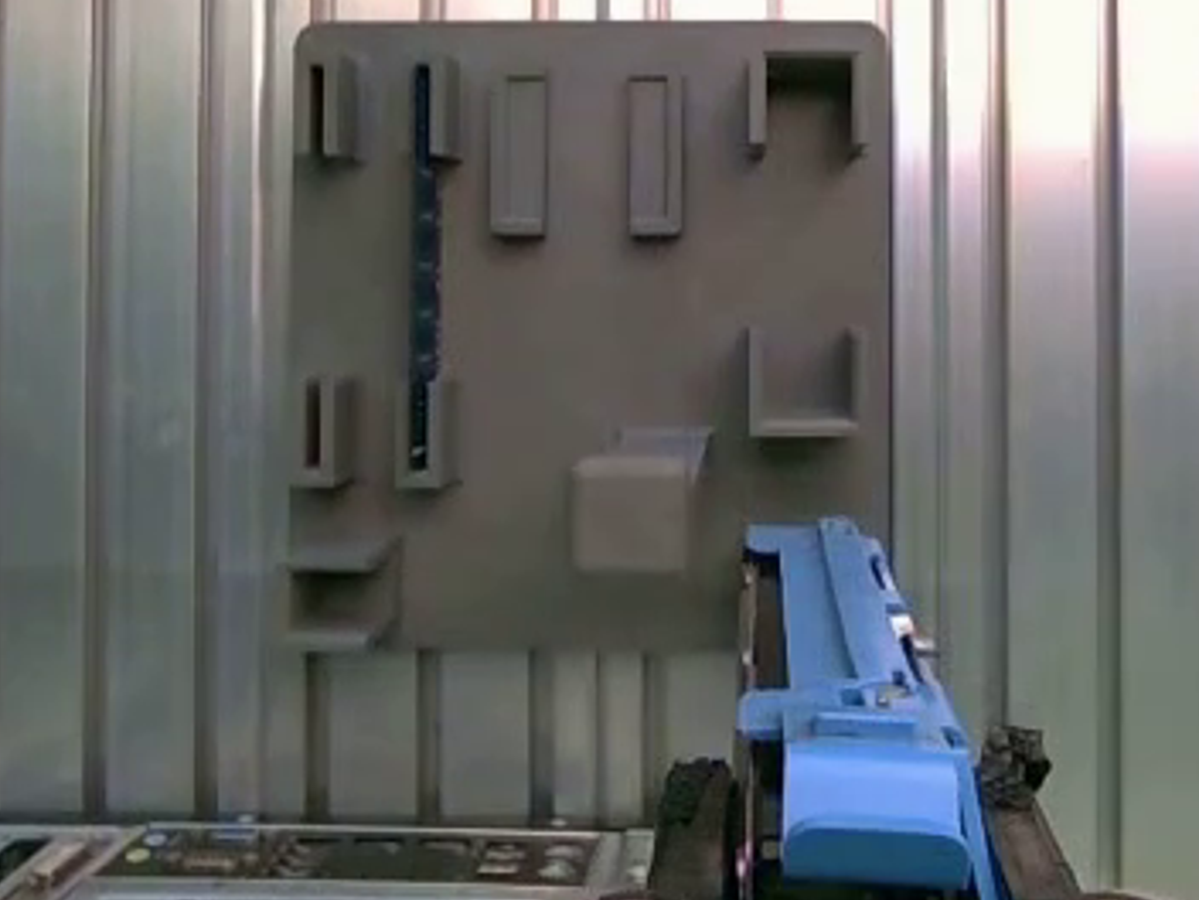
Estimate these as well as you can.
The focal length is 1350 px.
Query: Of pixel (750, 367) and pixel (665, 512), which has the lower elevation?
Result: pixel (750, 367)
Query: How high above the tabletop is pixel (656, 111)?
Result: ~1.5 cm
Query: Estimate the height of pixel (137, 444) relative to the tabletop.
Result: ~0.0 cm
